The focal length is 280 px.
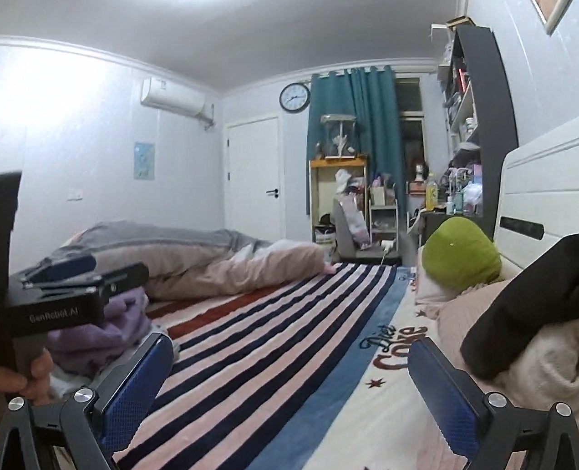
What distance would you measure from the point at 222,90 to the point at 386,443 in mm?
4467

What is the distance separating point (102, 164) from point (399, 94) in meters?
3.394

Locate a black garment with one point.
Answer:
(554, 295)

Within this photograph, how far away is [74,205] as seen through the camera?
6.793 ft

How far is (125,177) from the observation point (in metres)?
2.607

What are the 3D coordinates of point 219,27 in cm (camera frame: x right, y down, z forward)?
(-68.6, -207.3, 214.4)

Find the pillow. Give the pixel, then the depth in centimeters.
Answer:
[454, 327], 54.6 centimeters

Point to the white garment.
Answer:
(577,372)

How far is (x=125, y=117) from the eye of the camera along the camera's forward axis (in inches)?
98.24

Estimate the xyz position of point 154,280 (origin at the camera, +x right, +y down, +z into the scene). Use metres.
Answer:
(-0.471, 0.151, 0.892)

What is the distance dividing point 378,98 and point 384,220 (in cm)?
142.9

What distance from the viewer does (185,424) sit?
0.355 m

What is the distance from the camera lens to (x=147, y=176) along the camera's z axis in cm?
286.8

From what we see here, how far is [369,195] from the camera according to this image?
294.0 cm

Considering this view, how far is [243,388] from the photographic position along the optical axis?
473 millimetres

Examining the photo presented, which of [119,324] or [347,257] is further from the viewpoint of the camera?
[347,257]

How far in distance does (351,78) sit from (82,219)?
333.6cm

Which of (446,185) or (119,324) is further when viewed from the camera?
(446,185)

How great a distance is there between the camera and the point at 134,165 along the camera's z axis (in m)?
2.684

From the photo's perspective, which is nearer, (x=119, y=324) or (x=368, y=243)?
(x=119, y=324)
